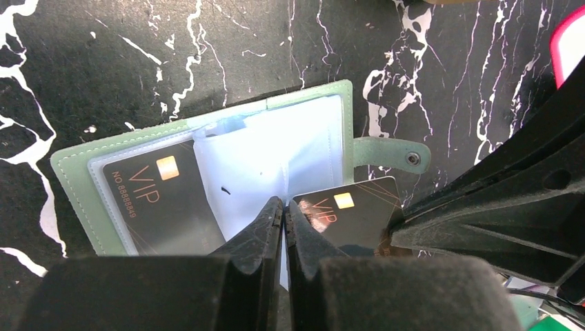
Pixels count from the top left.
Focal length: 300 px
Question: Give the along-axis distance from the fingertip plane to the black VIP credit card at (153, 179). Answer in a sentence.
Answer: The black VIP credit card at (153, 179) is 0.5 cm ahead.

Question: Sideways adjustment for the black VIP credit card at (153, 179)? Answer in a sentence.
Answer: It comes to 6.2 cm to the left.

